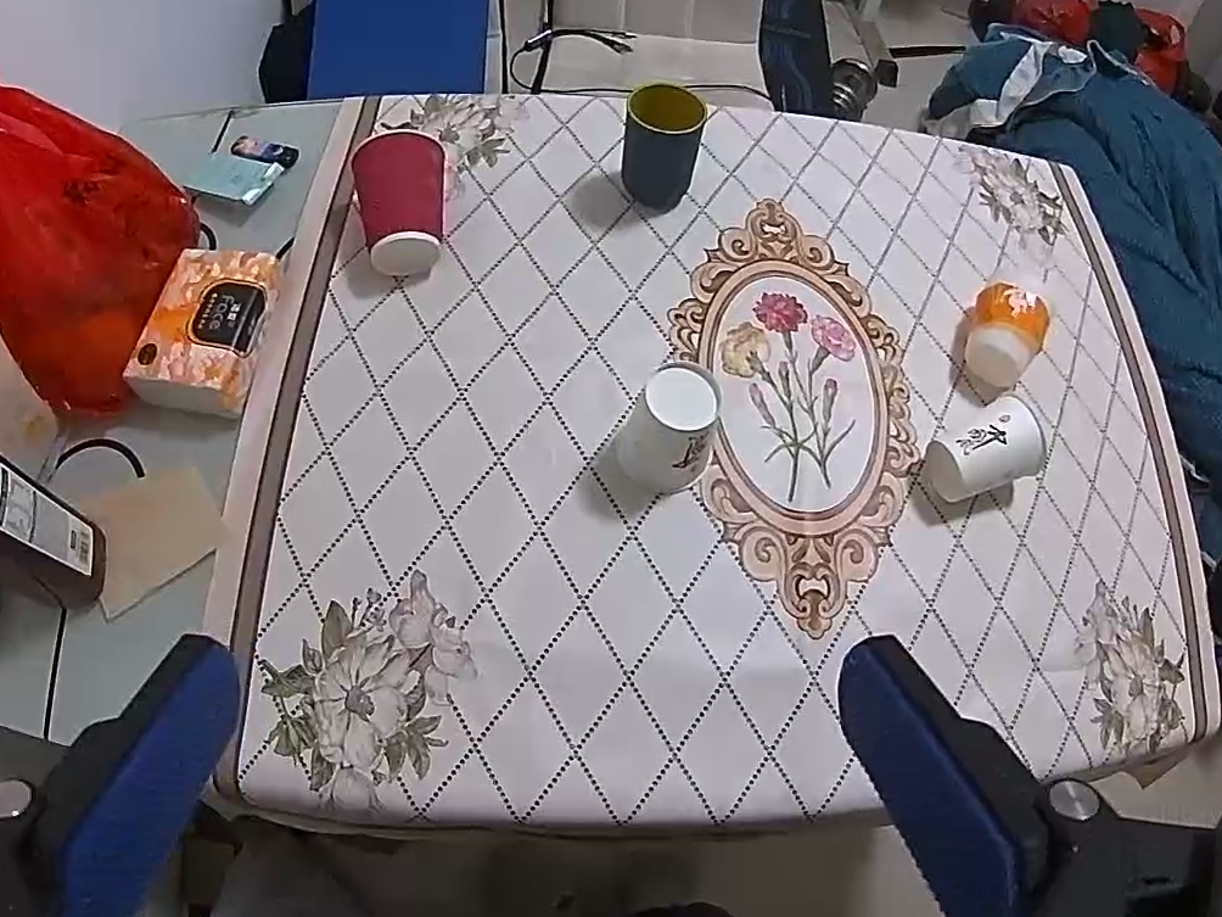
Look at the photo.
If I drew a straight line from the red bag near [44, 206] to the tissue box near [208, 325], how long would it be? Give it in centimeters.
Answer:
17.7 centimetres
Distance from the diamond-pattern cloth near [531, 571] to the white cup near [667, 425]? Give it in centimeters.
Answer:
14.5 centimetres
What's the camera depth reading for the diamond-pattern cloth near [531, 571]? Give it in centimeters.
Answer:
52.7 centimetres
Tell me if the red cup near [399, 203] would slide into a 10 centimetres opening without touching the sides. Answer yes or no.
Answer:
yes
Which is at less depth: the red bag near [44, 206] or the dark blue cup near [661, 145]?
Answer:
the red bag
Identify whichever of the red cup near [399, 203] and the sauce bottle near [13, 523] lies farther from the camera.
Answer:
the red cup
